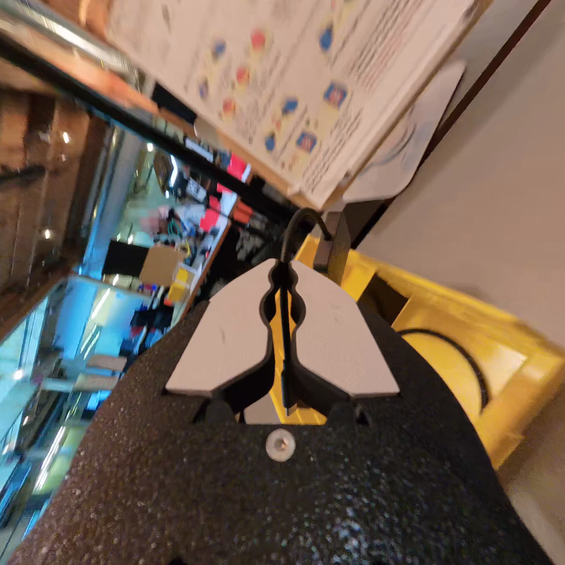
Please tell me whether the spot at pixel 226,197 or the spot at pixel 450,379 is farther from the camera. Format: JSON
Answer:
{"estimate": "spot at pixel 226,197"}
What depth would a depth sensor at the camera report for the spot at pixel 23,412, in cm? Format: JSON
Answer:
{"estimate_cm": 470.6}
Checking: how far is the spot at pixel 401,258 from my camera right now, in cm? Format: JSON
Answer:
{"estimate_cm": 34.3}
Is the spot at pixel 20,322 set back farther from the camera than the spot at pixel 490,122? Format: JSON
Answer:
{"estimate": true}
